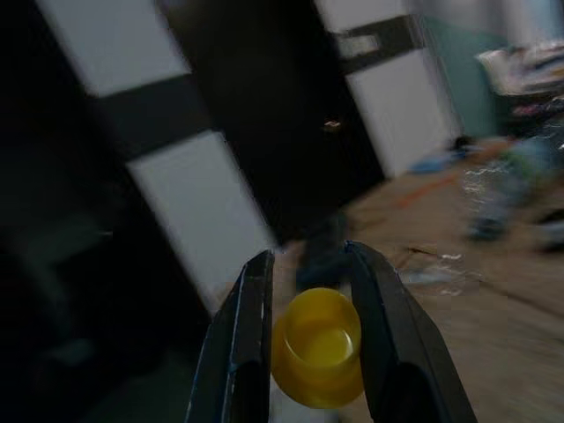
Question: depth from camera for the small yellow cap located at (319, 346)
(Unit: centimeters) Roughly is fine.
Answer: Estimated at 9 cm.

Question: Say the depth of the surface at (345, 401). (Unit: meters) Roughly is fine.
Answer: About 0.08 m.

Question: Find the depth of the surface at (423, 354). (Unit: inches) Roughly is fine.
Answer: The depth is 3 in.

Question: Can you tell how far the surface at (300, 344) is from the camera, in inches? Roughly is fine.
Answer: 4 in from the camera.

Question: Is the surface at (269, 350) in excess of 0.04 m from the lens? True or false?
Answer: True.

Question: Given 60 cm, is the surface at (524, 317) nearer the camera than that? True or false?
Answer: True.

